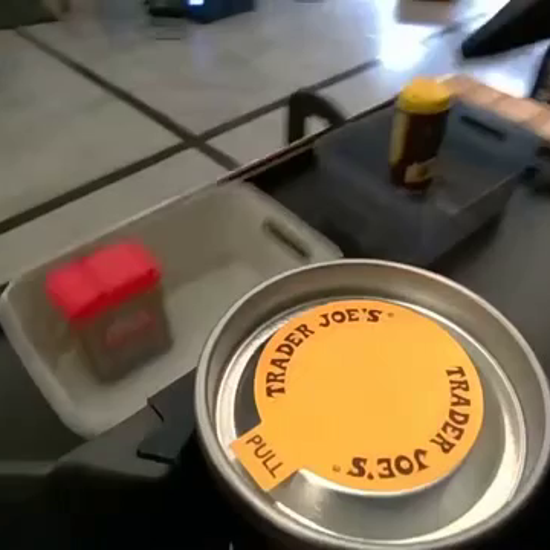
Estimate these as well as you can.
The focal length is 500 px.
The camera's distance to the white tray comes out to 43 cm.
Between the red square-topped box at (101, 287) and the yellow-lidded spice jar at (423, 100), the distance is 33 cm.
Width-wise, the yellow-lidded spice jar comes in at 5 cm.
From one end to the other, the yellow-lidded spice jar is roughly 11 cm.
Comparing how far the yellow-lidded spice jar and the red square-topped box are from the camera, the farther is the yellow-lidded spice jar.
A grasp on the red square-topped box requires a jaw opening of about 6 cm.
